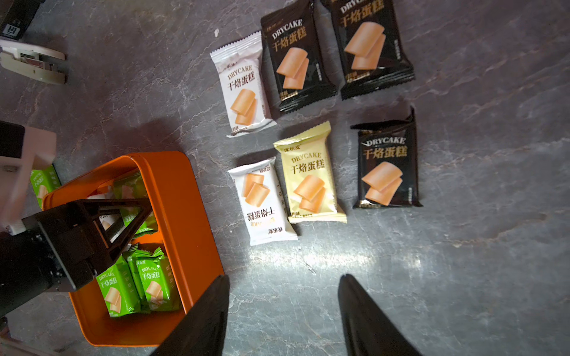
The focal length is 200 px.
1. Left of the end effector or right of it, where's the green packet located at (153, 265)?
Left
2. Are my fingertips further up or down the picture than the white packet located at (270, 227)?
Down
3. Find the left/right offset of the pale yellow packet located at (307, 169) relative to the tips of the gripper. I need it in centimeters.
2.3 centimeters to the right
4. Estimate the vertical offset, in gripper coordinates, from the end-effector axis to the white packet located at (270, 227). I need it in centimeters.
4.8 centimeters down
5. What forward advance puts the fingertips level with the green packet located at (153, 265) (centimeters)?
11.7 centimeters
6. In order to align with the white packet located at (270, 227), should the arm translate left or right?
Left
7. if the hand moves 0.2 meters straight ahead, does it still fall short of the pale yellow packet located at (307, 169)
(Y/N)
N
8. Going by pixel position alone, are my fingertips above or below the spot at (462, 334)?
Above
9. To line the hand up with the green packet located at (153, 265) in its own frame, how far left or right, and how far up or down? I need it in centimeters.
16.5 centimeters to the left / 12.3 centimeters down
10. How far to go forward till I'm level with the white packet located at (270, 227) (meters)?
0.097 meters
